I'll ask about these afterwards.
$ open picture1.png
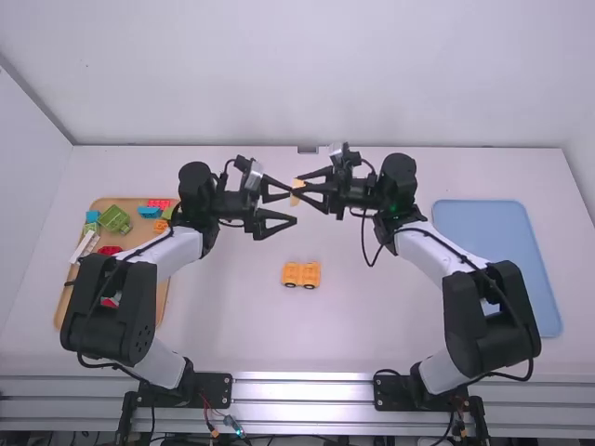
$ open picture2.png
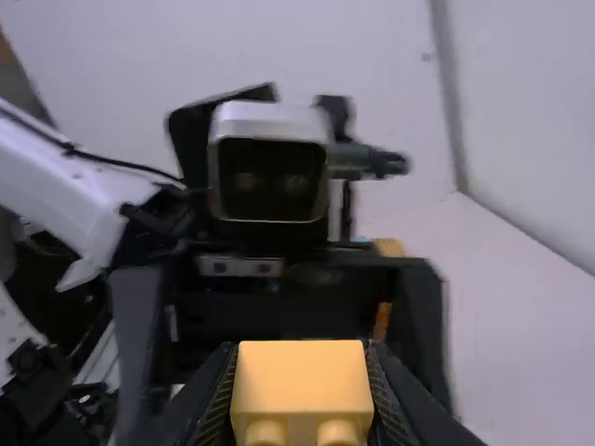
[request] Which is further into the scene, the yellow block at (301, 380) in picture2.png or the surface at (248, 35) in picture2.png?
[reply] The surface at (248, 35) in picture2.png is further.
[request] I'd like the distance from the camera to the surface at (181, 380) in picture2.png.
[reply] Estimated at 16.8 centimetres.
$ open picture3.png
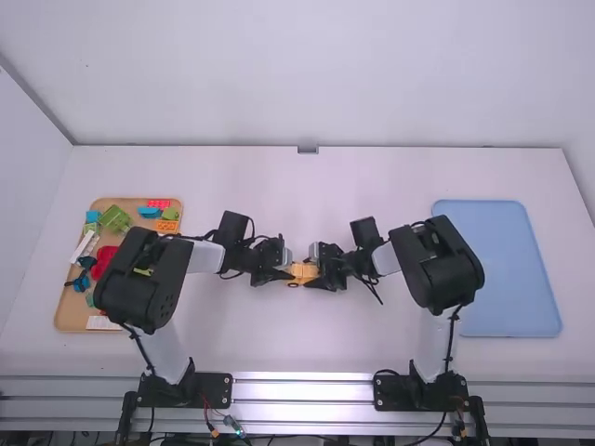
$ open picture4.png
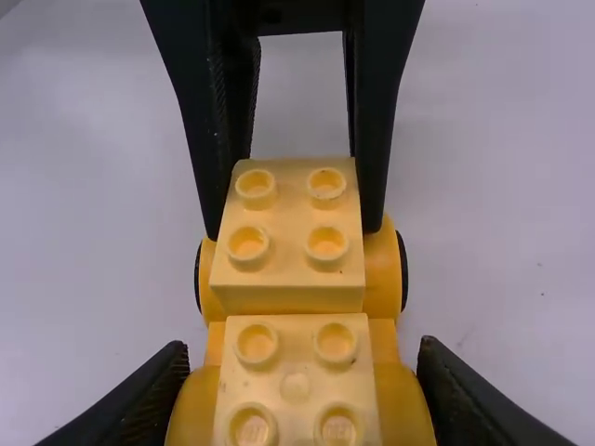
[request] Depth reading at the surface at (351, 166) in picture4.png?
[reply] Looks like 9.1 centimetres.
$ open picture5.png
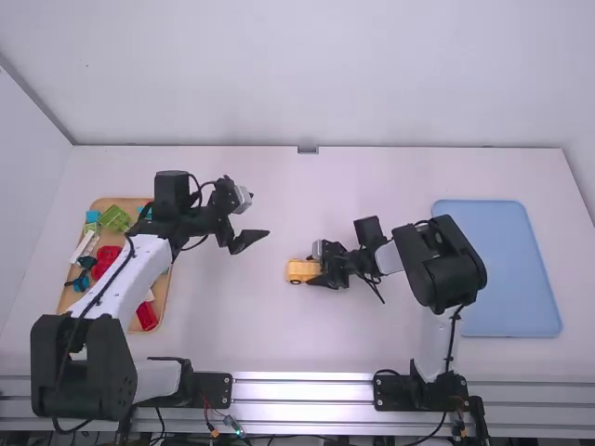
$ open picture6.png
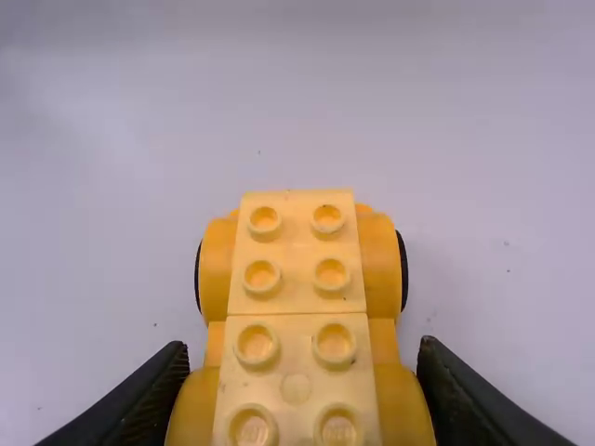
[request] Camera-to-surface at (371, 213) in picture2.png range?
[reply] 86.5 centimetres.
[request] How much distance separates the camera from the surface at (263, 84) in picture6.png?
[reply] 20.0 centimetres or so.
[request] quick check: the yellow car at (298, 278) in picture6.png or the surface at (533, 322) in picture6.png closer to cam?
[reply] The yellow car at (298, 278) in picture6.png, it seems.
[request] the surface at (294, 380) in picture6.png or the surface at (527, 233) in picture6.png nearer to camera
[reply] The surface at (294, 380) in picture6.png.
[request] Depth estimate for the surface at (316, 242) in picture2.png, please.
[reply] 17.0 centimetres.
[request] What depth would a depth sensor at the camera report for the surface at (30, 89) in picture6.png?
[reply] That's 21.3 centimetres.
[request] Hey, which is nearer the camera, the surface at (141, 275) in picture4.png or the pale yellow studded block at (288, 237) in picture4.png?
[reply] The pale yellow studded block at (288, 237) in picture4.png is the nearer one.
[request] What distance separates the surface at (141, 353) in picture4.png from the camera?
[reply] Maybe 11.8 centimetres.
